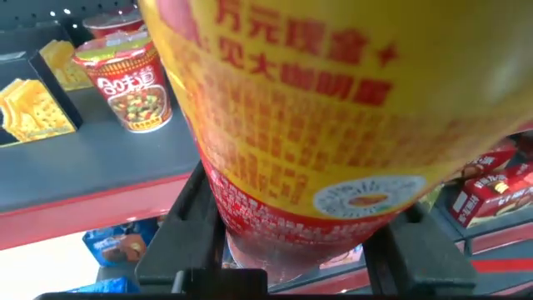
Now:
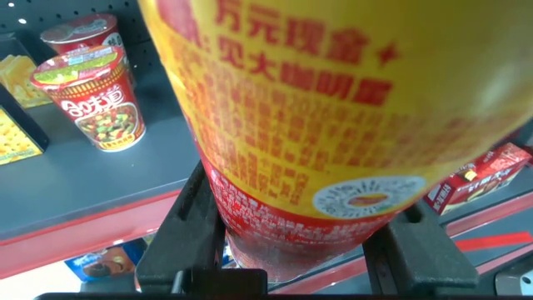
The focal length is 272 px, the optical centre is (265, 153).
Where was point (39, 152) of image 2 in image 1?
[73, 130]
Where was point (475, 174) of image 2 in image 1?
[506, 187]
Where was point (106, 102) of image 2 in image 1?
[138, 83]
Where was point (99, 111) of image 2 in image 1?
[131, 90]
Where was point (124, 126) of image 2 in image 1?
[153, 107]
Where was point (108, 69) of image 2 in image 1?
[143, 50]
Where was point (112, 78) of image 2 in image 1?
[145, 59]
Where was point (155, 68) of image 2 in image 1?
hidden
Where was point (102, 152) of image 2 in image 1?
[130, 133]
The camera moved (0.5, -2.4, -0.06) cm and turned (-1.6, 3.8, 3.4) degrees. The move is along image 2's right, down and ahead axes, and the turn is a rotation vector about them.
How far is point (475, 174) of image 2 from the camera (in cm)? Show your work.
Same point in image 1: (506, 187)
Lens distortion: small
With the camera's turn undone = (506, 187) rotated by (1.6, -3.8, -3.4) degrees = (476, 165)
Disparity in y = 165 - 174 = -9 px, too small to triangulate
Estimated depth ~ 64.5 cm
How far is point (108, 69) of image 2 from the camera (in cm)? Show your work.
Same point in image 1: (143, 50)
Lens distortion: small
With the camera's turn undone = (143, 50) rotated by (1.6, -3.8, -3.4) degrees = (113, 46)
Disparity in y = 46 - 69 = -23 px
Pixels from centre = 46 - 153 = -107 px
Depth = (focal length * move down - pixels from centre * move ahead) / disparity = (272 * (-2.4) - (-107) * (-0.06)) / (-23) = (-652.8 - 6.42) / (-23) = -659.22 / (-23) = 28.7 cm
